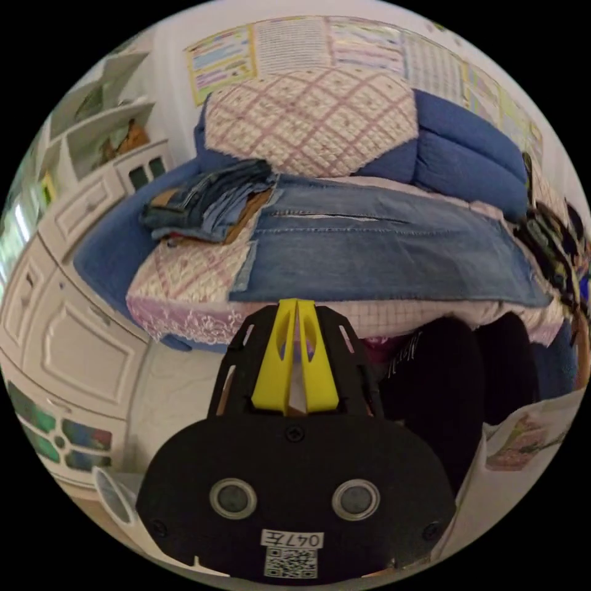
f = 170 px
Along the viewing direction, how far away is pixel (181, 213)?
18.9 in.
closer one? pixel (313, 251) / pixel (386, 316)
Pixel (386, 316).
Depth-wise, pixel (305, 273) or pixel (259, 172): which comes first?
Pixel (305, 273).
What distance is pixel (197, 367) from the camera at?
45.1 in.
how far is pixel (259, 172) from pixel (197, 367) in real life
53.3 in.
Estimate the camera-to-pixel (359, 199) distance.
27.3 in.
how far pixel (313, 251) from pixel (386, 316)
10.9 in.
